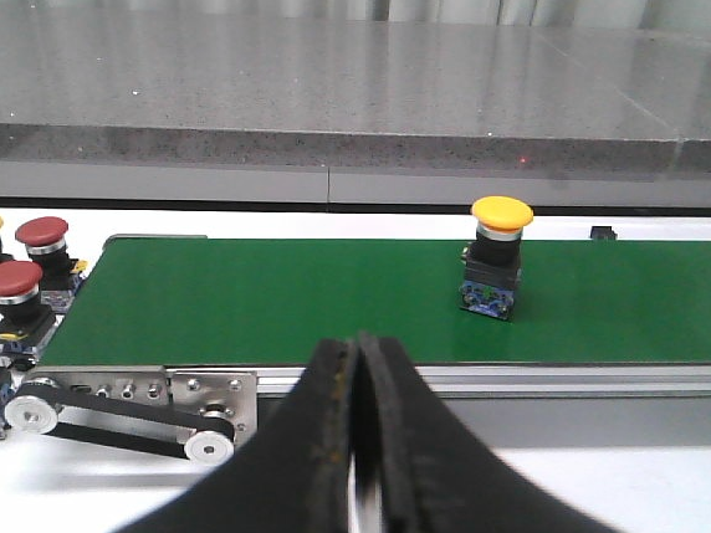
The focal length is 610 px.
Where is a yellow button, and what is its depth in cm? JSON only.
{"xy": [500, 213], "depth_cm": 38.9}
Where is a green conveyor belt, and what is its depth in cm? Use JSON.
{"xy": [160, 300], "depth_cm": 41.1}
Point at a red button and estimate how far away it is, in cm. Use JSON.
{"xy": [41, 231], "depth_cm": 47.4}
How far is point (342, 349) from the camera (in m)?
0.110
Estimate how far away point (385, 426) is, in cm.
8.5
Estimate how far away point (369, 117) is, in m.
0.673
